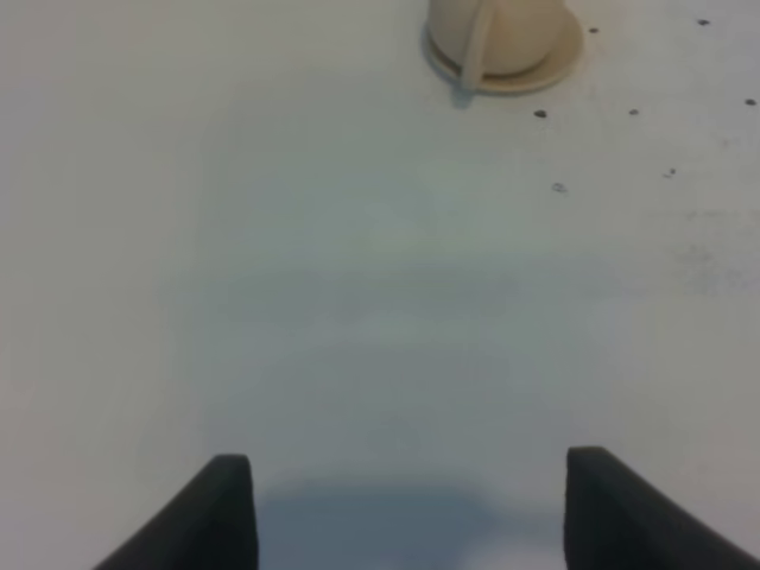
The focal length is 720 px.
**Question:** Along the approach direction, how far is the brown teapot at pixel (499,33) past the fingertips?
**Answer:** Approximately 14.8 inches.

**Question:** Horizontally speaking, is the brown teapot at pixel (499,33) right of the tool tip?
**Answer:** Yes.

